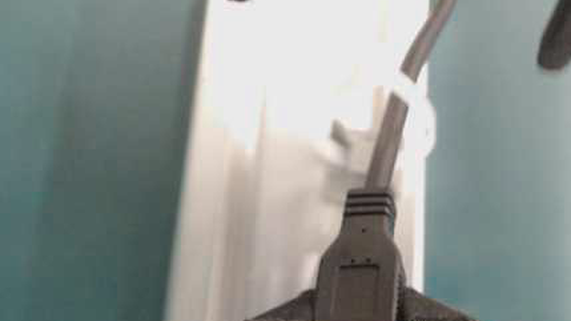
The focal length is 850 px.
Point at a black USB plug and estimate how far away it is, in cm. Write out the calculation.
Location: (360, 277)
Edges: (315, 295), (398, 306)
Apparent size = √((398 − 315)² + (306 − 295)²) = 84 px
True size ≈ 1.5 cm
Depth = focal length × true size / apparent size = 850 × 1.5 / 84 = 15.2 cm
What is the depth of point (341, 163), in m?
0.206
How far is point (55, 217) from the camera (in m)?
0.232
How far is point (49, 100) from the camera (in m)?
0.244
